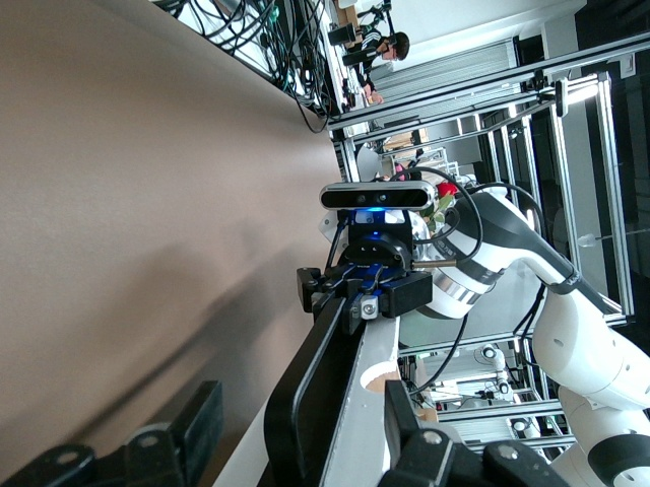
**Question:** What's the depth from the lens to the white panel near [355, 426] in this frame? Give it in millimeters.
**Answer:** 194

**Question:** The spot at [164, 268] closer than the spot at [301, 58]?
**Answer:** Yes

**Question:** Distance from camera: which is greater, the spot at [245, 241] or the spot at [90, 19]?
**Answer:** spot at [245, 241]

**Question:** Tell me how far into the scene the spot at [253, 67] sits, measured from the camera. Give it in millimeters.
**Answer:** 758

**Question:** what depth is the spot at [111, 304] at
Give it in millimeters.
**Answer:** 292

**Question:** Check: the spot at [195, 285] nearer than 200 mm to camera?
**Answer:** No

